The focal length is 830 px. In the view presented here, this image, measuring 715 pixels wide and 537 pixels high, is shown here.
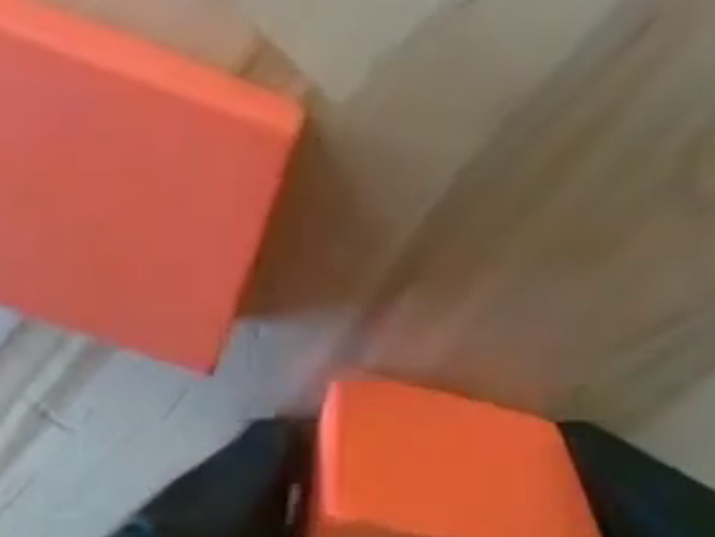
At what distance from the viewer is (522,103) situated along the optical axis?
8.5cm

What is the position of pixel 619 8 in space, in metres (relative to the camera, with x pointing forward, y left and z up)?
(0.081, -0.026, 0.025)

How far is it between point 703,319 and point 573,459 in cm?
2.2

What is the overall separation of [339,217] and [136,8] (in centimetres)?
2.9

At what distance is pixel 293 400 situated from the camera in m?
0.098

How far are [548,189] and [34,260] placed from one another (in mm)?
52

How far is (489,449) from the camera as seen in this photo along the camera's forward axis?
0.295 feet

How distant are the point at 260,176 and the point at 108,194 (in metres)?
0.014

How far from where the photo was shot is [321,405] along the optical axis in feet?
0.324

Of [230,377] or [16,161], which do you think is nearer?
[16,161]

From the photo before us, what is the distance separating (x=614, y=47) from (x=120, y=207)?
0.050 metres

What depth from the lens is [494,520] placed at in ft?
0.262

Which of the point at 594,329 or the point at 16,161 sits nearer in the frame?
the point at 16,161

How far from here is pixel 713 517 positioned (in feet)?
0.251

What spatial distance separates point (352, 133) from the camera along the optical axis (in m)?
0.086

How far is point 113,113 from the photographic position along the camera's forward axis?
0.073 meters

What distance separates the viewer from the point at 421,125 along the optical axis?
8.6 centimetres

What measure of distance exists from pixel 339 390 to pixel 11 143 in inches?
1.70

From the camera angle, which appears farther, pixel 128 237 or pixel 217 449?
pixel 217 449

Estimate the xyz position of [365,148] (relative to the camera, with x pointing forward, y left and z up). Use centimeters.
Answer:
(8.7, -0.1, 1.2)

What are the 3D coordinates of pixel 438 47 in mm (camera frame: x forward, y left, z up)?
(83, -8, 22)
